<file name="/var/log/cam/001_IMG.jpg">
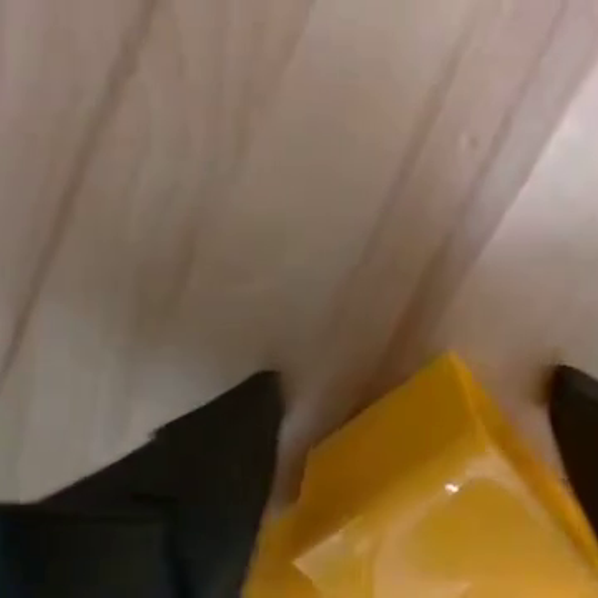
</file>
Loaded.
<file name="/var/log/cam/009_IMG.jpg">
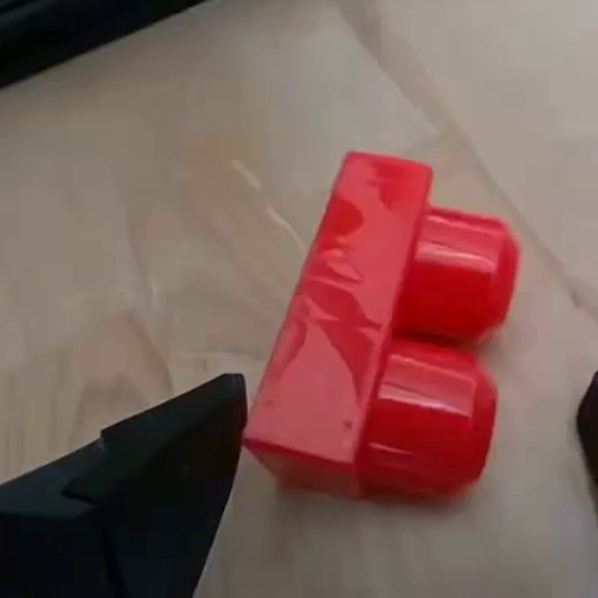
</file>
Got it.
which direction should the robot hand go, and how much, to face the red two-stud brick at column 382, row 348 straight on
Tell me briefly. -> The offset is 0.3 inches left and 0.5 inches up.
